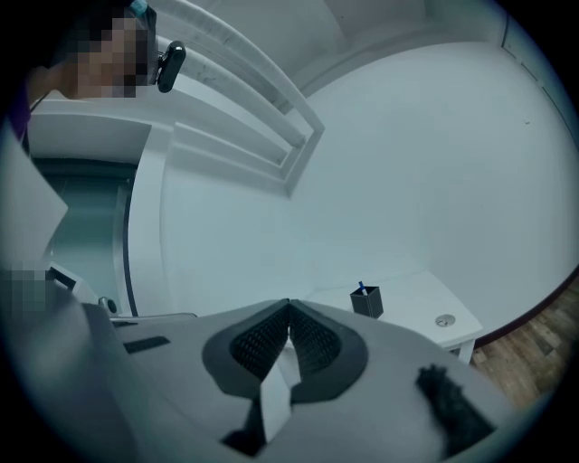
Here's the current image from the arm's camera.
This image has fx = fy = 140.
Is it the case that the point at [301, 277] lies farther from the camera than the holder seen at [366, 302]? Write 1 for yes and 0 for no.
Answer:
1
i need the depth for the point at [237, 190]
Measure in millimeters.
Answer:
776 millimeters
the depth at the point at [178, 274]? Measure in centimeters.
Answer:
40.8 centimeters
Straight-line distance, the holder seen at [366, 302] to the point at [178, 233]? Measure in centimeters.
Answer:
78.9 centimeters
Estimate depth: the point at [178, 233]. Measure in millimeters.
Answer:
453 millimeters
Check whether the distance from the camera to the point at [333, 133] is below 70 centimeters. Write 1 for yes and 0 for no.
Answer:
0
